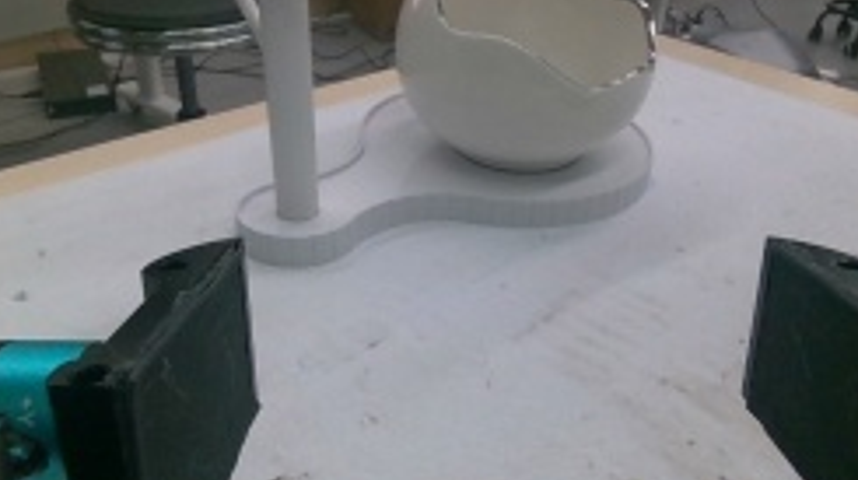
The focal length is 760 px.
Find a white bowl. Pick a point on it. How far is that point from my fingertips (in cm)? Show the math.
Where the fingertips would meet: at (499, 331), depth ≈ 11.4 cm
White bowl: at (513, 78), depth ≈ 34.7 cm
Forward = object depth - fingertip depth = 34.7 - 11.4 = 23.3 cm
Right of the fingertips ≈ 2.6 cm
Down from the fingertips ≈ -10.0 cm
Total distance = √(forward² + right² + down²) = √(23.3² + 2.6² + (-10.0)²) = 25.5 cm
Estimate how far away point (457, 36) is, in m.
0.35
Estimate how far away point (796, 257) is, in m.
0.10
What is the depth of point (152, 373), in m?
0.07
